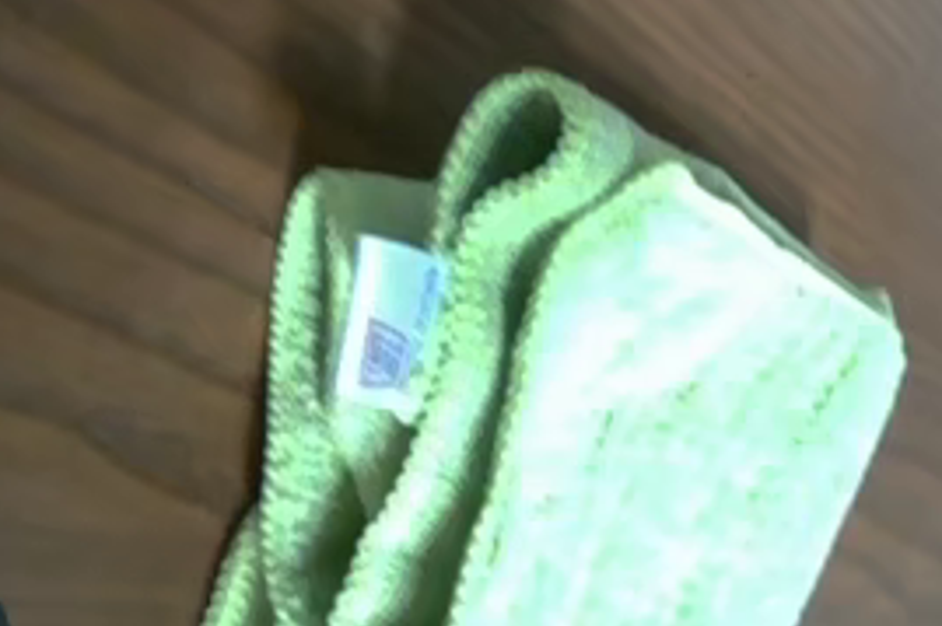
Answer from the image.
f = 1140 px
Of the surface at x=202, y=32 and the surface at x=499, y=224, the surface at x=499, y=224 is higher.
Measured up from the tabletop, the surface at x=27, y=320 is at 0.00m.
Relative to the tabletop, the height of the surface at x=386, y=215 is 0.02m.
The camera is 0.16m above the tabletop.
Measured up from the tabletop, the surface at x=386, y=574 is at 0.03m.
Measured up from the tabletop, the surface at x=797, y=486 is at 0.04m.
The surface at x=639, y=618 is 0.03m above the tabletop.
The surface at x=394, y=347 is 0.04m above the tabletop.
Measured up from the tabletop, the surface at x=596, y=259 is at 0.04m.
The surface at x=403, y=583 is 0.03m above the tabletop.
